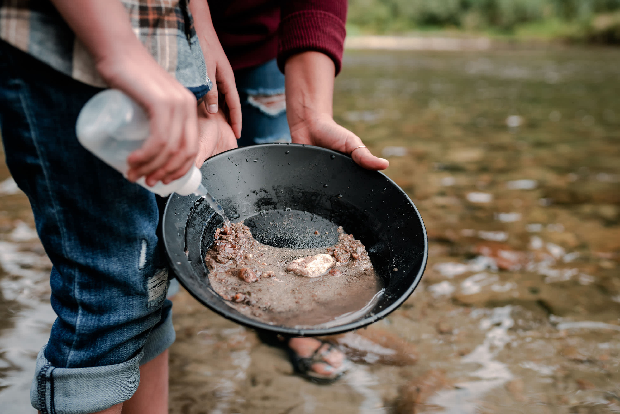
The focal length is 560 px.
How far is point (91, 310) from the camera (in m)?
0.74
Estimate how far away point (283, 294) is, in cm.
83.9
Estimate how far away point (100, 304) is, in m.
0.74
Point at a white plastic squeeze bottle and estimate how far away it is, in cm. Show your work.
Location: (125, 136)
Opposite edges: (84, 105), (225, 218)
Apparent size = √((225 − 84)² + (218 − 105)²) = 181 px
Real size ≈ 21.5 cm
Depth = focal length × real size ÷ apparent size = 560 × 21.5 ÷ 181 = 66.5 cm
